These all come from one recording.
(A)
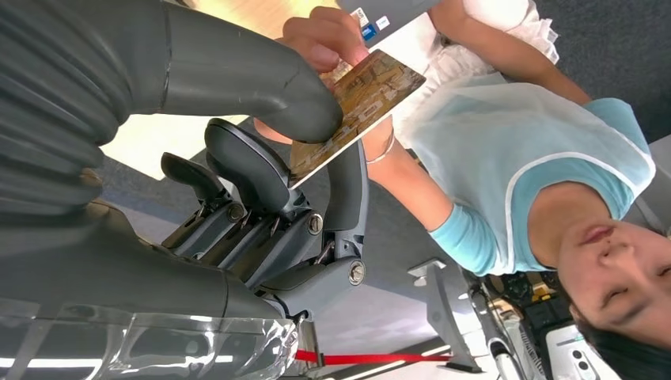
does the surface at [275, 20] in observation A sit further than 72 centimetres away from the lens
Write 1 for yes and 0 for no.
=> 0
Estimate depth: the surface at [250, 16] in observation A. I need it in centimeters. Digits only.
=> 41.6
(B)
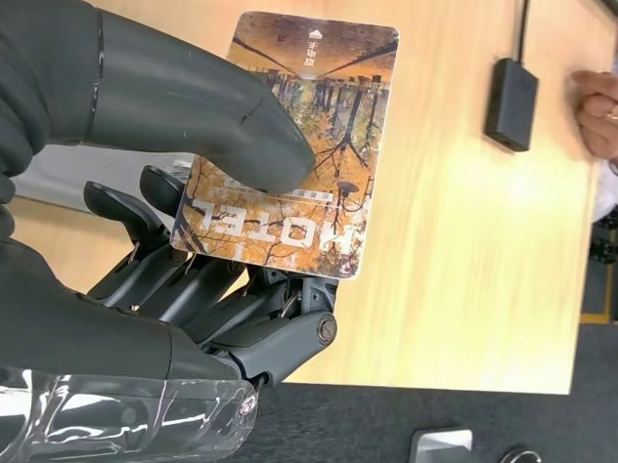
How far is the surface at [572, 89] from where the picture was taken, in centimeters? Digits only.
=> 44.8
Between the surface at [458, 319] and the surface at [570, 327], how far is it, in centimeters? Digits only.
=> 18.7
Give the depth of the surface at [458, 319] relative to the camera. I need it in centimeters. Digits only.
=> 36.4
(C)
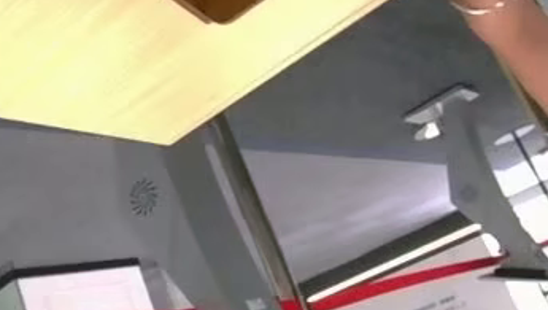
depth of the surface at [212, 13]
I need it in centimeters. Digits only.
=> 32.4
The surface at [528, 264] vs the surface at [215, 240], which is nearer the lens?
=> surface at [215, 240]
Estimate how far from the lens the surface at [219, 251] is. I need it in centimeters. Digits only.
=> 159.8
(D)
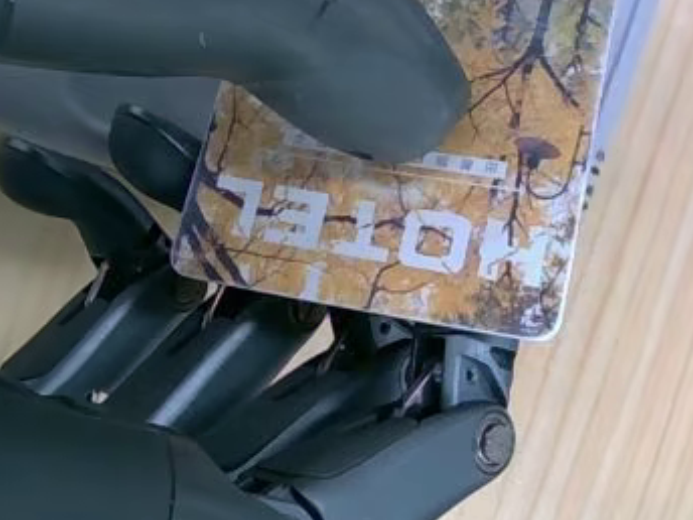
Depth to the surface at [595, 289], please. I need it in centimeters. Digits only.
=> 21.8
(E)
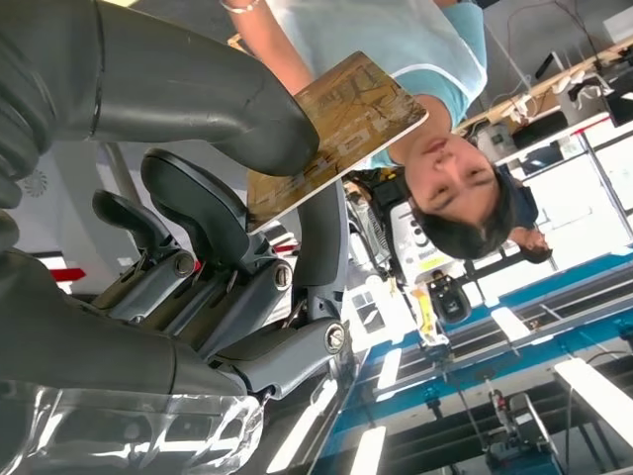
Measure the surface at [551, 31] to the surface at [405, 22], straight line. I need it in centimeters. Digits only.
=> 204.5
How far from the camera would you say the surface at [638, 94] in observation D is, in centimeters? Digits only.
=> 21.2
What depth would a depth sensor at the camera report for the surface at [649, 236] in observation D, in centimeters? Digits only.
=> 22.0
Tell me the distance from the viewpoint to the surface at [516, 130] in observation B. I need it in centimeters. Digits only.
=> 37.3
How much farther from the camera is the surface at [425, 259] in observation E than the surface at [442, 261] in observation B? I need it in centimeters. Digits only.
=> 152.5
